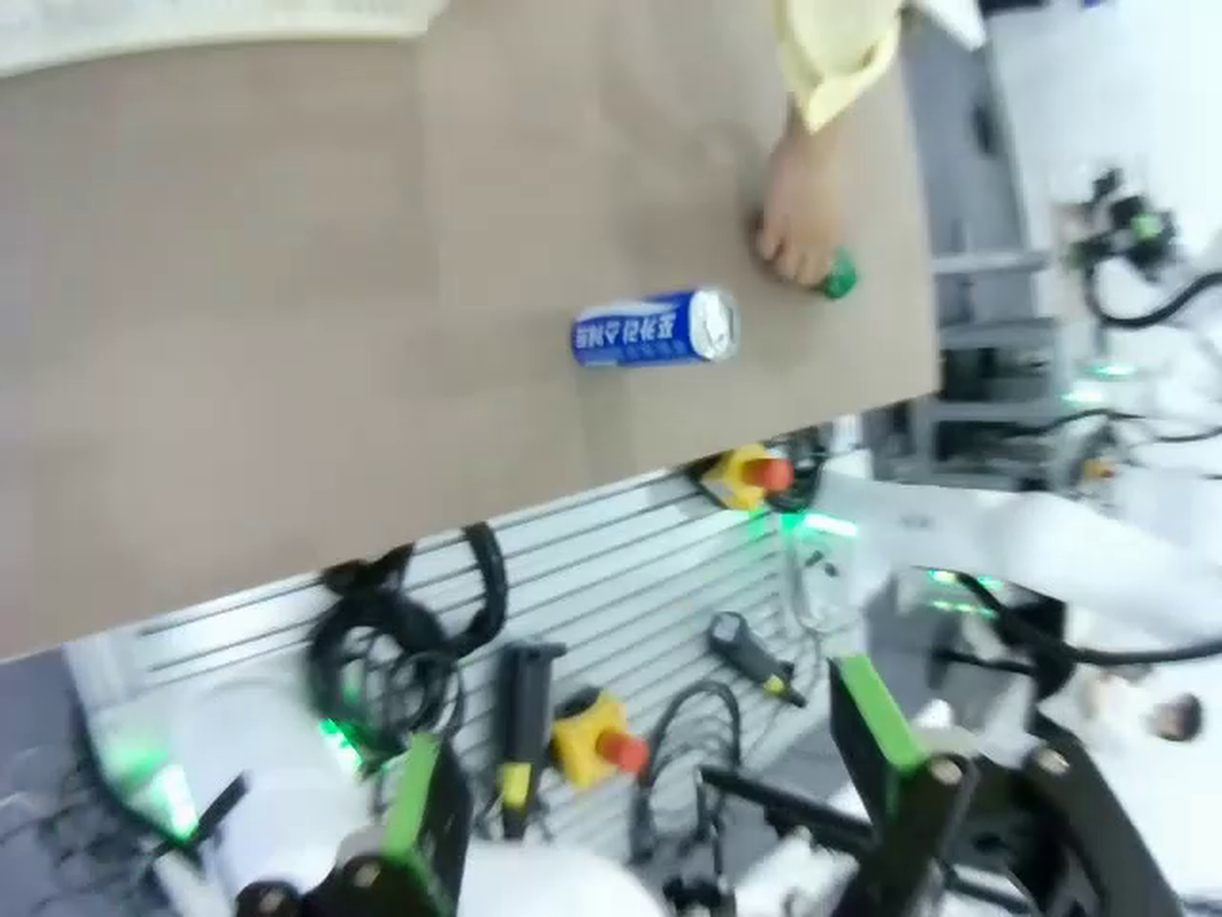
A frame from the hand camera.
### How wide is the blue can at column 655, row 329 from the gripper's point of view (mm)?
48 mm

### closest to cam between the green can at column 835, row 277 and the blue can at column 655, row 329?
the blue can

